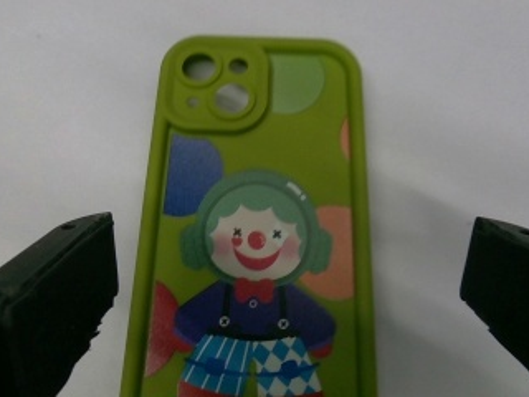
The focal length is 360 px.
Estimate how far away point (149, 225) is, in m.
0.120
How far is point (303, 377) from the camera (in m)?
0.106
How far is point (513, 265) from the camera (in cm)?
7.3
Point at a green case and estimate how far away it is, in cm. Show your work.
Pixel: (252, 326)
Opposite edges: (142, 216), (367, 216)
Apparent size = 367 − 142 = 225 px
True size ≈ 7.5 cm
Distance = focal length × true size ÷ apparent size = 360 × 7.5 ÷ 225 = 12.0 cm
